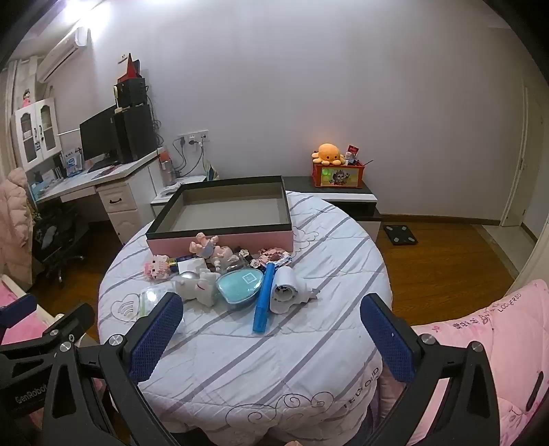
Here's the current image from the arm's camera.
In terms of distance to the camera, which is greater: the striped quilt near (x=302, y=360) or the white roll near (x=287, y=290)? The white roll is deeper.
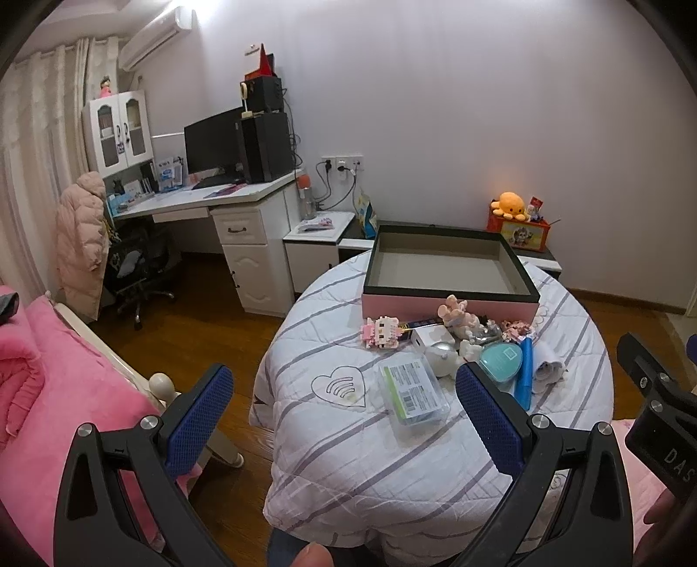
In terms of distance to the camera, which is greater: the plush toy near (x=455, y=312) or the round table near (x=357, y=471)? The plush toy is deeper.
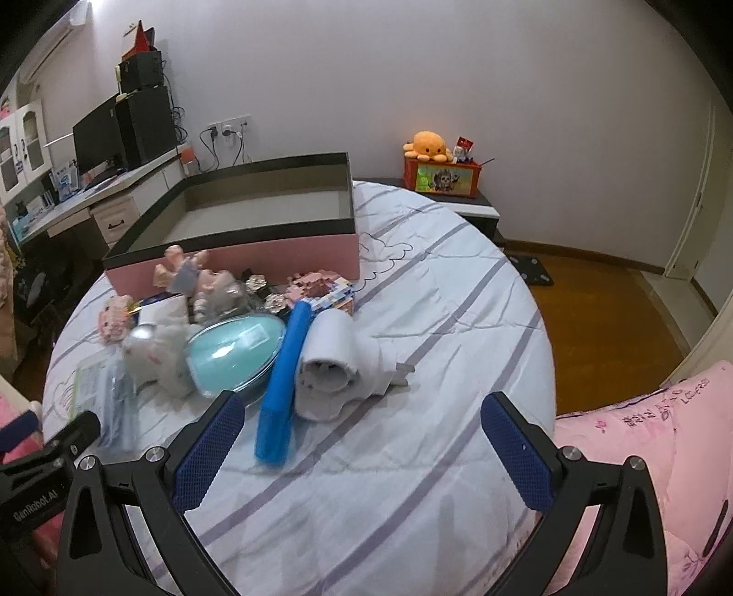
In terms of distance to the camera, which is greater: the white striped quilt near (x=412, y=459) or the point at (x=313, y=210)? The point at (x=313, y=210) is deeper.
